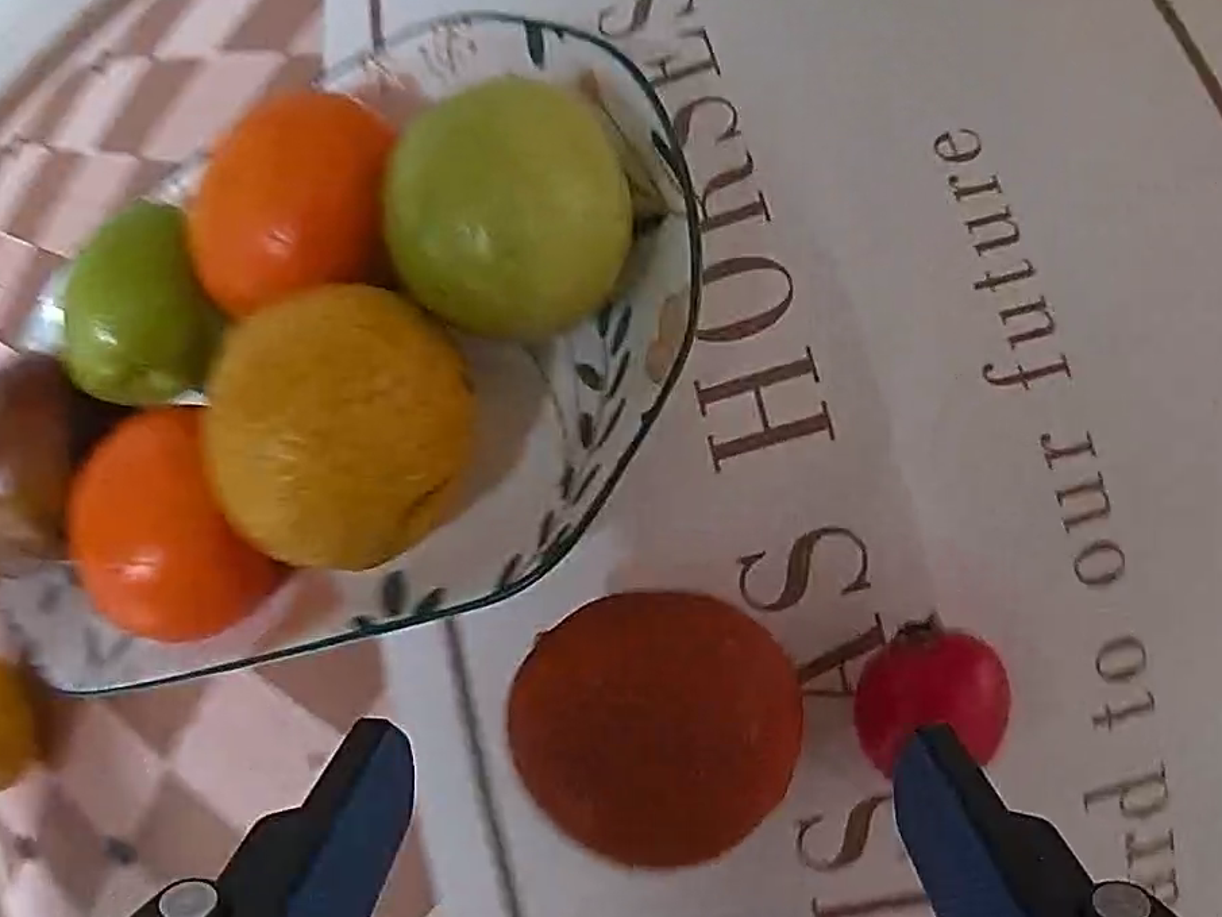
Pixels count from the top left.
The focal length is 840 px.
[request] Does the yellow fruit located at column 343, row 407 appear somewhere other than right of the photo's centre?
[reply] yes
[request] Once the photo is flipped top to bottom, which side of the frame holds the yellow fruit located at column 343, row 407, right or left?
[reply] left
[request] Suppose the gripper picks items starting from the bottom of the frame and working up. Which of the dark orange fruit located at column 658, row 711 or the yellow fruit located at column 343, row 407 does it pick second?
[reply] the yellow fruit
